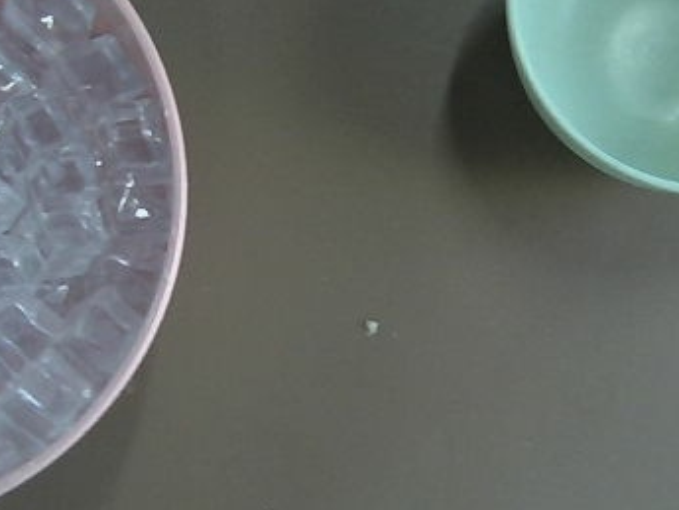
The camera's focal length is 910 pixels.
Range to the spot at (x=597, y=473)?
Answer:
13.7 inches
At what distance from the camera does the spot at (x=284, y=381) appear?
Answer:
14.0 inches
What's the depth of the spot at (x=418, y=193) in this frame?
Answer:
14.3 inches
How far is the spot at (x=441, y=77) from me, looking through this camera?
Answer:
14.5 inches
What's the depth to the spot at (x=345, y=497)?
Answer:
13.7 inches
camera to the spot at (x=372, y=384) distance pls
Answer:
13.9 inches
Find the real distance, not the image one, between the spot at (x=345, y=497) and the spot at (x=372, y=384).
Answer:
1.8 inches
